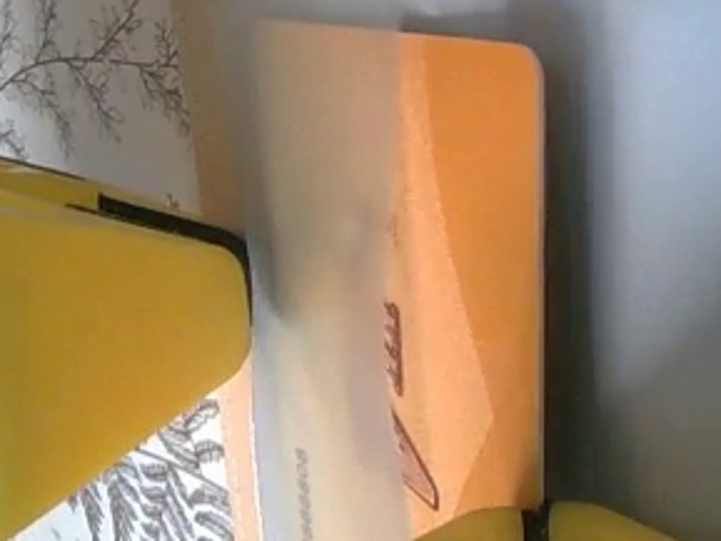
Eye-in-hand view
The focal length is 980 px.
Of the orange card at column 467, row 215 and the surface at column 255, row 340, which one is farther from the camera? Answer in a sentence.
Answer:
When the surface at column 255, row 340 and the orange card at column 467, row 215 are compared by camera distance, the farther is the surface at column 255, row 340.
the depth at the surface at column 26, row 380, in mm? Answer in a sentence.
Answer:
Seen from the camera, the surface at column 26, row 380 lies at a depth of 103 millimetres.
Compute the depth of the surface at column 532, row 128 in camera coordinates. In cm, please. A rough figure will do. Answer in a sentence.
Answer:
From the lens, the surface at column 532, row 128 is about 9 centimetres away.
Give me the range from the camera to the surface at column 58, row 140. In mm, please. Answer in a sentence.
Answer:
Looking through the camera, the surface at column 58, row 140 is about 202 millimetres away.
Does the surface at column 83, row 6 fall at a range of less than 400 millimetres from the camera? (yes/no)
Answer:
Yes
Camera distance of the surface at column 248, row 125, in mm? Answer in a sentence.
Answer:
In camera coordinates, the surface at column 248, row 125 has a depth of 139 millimetres.
